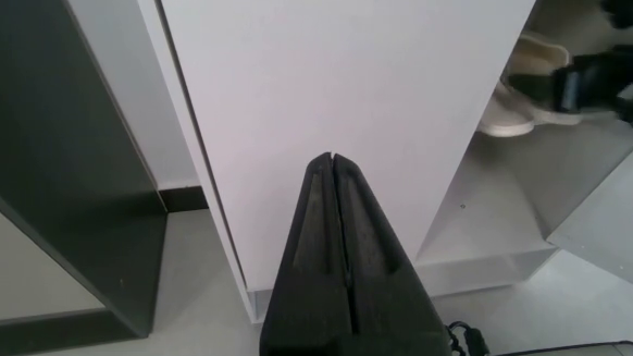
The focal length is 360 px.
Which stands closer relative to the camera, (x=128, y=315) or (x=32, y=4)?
(x=32, y=4)

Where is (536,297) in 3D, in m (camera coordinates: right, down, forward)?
(0.428, 0.233, 0.700)

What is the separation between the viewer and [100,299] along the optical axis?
1.606 feet

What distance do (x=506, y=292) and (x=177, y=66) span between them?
0.72 meters

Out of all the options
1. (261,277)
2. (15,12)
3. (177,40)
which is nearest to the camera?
(177,40)

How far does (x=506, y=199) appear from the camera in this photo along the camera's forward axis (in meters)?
0.66

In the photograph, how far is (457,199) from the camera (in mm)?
655

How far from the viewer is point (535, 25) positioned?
1.969ft

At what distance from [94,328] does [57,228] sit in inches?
9.62

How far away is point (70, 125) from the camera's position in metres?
0.45

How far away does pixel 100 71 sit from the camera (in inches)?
21.66

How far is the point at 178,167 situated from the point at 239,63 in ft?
1.68

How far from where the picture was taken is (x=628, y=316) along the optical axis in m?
0.69

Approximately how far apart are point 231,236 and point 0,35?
0.32 m

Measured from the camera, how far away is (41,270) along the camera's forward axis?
41.3cm

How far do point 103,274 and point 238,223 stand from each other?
24.1 cm

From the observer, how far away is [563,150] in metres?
0.56

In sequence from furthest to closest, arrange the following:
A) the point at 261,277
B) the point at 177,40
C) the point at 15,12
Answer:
the point at 261,277 > the point at 15,12 > the point at 177,40

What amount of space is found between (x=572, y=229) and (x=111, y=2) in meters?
0.76

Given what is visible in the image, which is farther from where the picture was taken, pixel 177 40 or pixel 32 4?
pixel 32 4

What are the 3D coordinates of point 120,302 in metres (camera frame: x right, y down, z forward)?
(-0.303, 0.191, 0.533)

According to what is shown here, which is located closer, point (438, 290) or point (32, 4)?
point (32, 4)

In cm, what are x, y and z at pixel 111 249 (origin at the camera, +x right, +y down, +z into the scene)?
(-31.1, 10.9, 52.5)
